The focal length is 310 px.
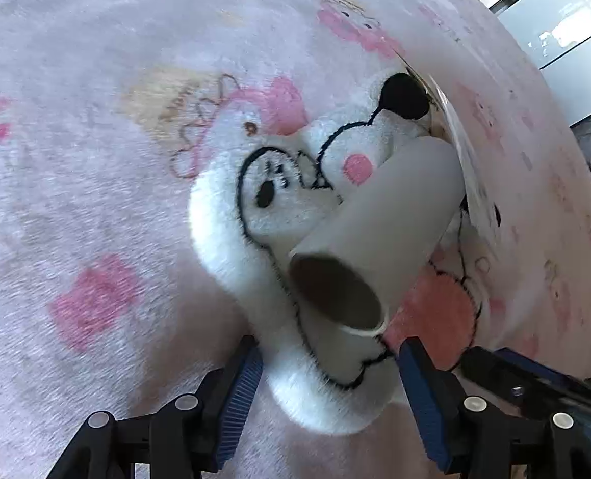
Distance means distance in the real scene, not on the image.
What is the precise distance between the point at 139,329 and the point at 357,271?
0.07 metres

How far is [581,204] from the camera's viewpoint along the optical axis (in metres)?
0.41

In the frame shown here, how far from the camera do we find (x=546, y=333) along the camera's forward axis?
0.692 feet

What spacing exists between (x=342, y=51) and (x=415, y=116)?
0.221 ft

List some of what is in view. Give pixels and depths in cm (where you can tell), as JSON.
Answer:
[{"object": "pink cartoon-print blanket", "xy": [74, 109]}, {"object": "white plush toy", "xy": [238, 216], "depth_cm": 11.7}]

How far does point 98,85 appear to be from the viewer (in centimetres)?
10.3

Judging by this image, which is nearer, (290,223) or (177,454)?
(177,454)

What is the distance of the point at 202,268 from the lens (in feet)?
0.35

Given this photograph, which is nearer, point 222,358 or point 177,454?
point 177,454

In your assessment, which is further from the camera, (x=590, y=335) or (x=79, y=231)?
(x=590, y=335)

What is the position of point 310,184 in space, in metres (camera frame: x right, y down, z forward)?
(0.006, -0.025, 0.138)

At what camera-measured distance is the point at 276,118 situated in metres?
0.14

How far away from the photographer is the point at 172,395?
3.36 inches

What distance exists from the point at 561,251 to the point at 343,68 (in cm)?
33.9

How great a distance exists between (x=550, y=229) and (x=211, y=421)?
399 millimetres

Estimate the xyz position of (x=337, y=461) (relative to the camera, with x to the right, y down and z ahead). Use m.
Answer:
(0.015, 0.091, 0.104)

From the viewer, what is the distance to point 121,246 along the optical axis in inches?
3.67

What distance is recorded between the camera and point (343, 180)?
14.8 cm
